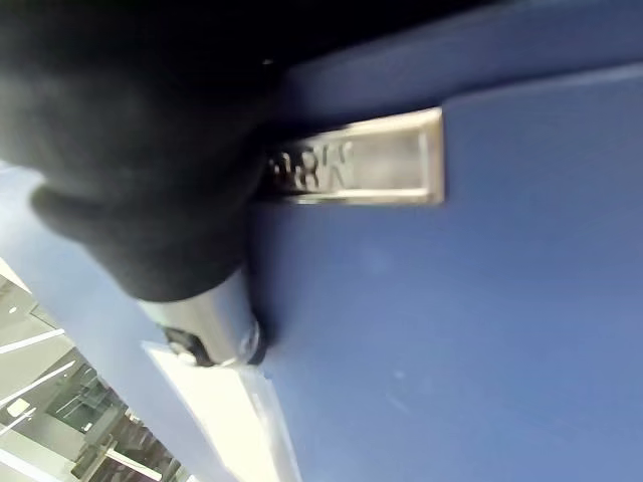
silver metal plate in frame ... yes
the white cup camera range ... not in view
